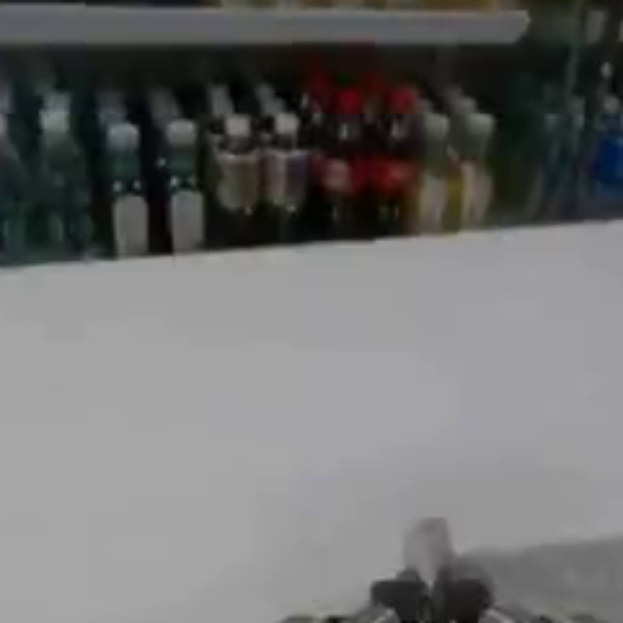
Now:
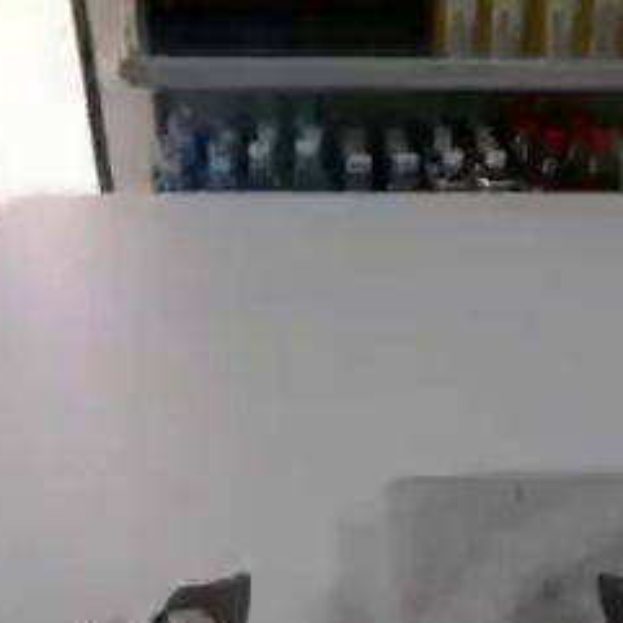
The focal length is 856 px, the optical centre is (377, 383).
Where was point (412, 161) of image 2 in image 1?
[188, 131]
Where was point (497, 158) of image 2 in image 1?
[288, 124]
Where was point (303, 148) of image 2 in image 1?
[49, 122]
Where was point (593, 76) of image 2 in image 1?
[389, 29]
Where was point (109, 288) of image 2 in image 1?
out of view
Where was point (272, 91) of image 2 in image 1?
out of view
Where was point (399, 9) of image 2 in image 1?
out of view
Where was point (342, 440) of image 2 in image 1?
out of view
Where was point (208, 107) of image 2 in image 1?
out of view
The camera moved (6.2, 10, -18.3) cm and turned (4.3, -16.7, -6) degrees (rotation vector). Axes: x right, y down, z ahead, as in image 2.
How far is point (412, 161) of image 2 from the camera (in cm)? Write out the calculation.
In image 1: (188, 131)
Lens distortion: small
Without the rotation = (188, 131) rotated by (-4.3, 16.7, 6) degrees = (464, 199)
Disparity in x = 464 - 412 = 52 px
Pixels from centre = 464 - 377 = 87 px
Depth = (focal length · move right - pixels from centre · move ahead) / disparity = (856 · 6.2 - 87 · (-18.3)) / 52 = (5307.2 - (-1592.1)) / 52 = 6899.3 / 52 = 132.7 cm
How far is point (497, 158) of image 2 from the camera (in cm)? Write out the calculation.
In image 1: (288, 124)
Lens distortion: small
Without the rotation = (288, 124) rotated by (-4.3, 16.7, 6) degrees = (563, 195)
Disparity in x = 563 - 497 = 66 px
Pixels from centre = 563 - 377 = 186 px
Depth = (focal length · move right - pixels from centre · move ahead) / disparity = (856 · 6.2 - 186 · (-18.3)) / 66 = (5307.2 - (-3403.8)) / 66 = 8711 / 66 = 132.0 cm
